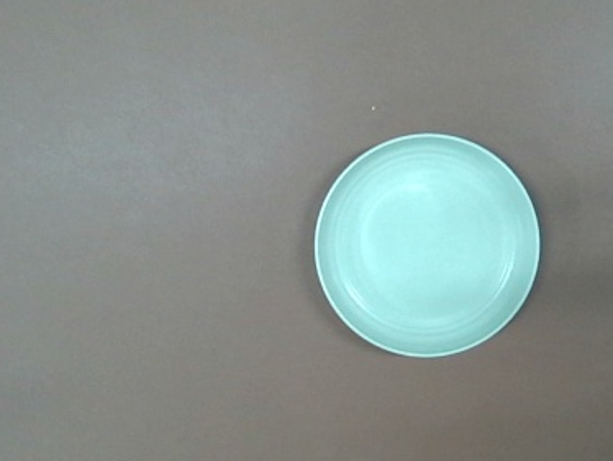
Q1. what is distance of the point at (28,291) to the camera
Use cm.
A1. 58.4 centimetres

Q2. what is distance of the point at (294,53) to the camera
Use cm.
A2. 52.7 centimetres

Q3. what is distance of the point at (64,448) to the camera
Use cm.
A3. 59.7 centimetres

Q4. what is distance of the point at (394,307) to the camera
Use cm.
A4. 53.3 centimetres

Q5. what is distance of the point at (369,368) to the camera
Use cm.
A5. 54.6 centimetres

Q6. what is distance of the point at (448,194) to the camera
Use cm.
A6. 51.9 centimetres

